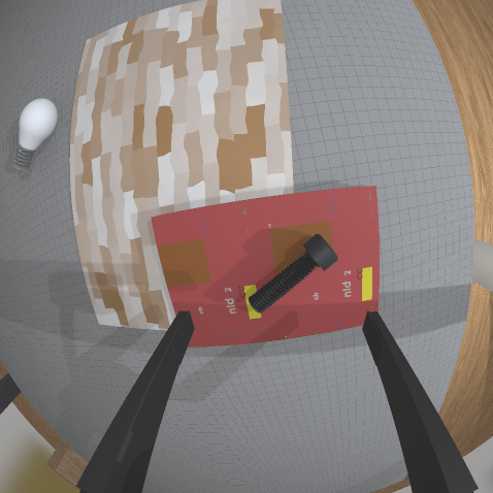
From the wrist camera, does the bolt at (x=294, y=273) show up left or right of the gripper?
Right.
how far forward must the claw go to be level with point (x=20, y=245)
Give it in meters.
It's 0.058 m.
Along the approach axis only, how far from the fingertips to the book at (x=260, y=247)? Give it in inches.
Roughly 2.3 in ahead of the tips.
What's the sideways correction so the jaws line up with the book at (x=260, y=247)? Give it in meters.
It's 0.014 m left.
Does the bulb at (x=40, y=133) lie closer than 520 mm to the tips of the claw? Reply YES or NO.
YES
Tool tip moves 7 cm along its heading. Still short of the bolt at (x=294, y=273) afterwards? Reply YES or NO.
NO
